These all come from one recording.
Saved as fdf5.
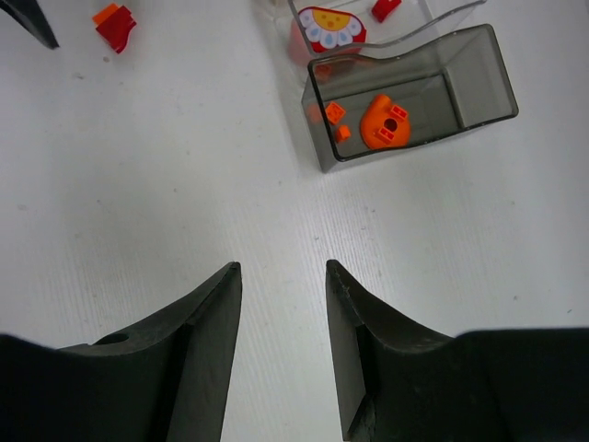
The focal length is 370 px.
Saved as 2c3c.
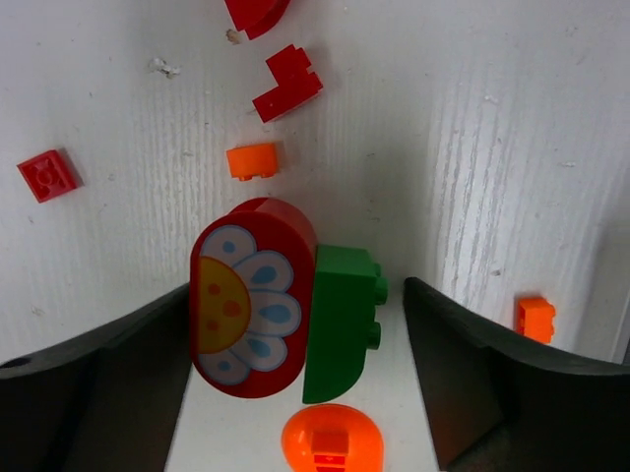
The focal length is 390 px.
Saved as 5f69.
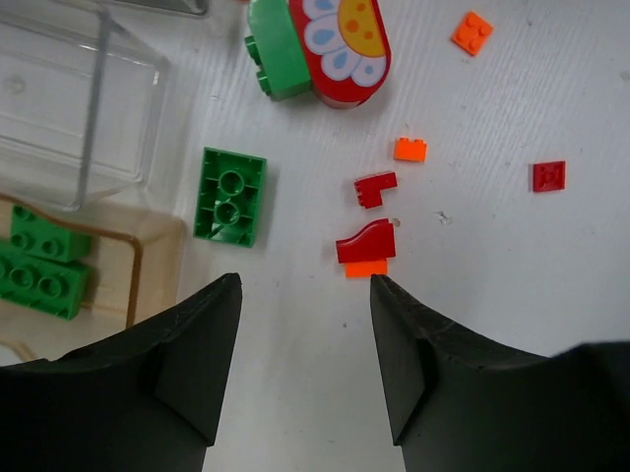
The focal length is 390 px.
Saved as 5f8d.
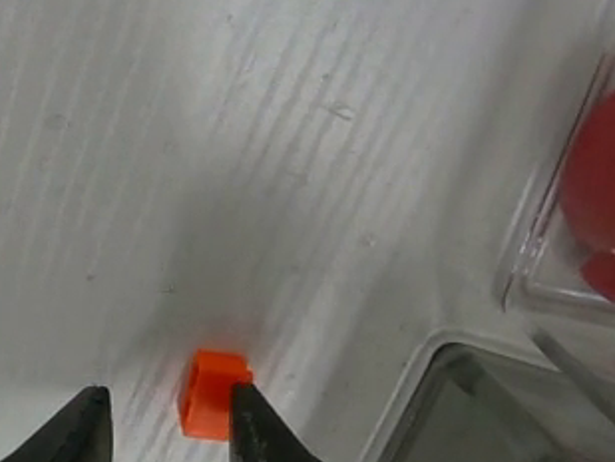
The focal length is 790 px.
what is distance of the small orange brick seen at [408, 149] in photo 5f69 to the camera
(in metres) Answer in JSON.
{"value_m": 0.207}

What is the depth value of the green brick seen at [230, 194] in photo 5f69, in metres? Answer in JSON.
{"value_m": 0.199}

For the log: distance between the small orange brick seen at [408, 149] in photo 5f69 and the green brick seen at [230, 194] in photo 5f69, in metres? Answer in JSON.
{"value_m": 0.098}

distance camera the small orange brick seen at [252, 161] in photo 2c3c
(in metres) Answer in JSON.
{"value_m": 0.135}

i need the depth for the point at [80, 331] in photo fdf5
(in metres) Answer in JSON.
{"value_m": 0.296}

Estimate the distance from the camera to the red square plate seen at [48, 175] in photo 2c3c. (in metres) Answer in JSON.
{"value_m": 0.148}

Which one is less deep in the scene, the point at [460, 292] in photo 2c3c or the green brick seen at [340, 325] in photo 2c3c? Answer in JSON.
{"value": "green brick seen at [340, 325] in photo 2c3c"}

